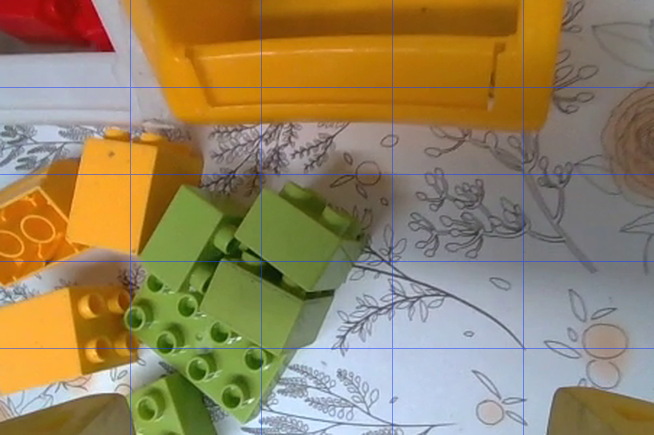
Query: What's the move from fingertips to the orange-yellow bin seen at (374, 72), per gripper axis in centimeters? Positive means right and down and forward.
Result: +1.1, -3.7, +9.3
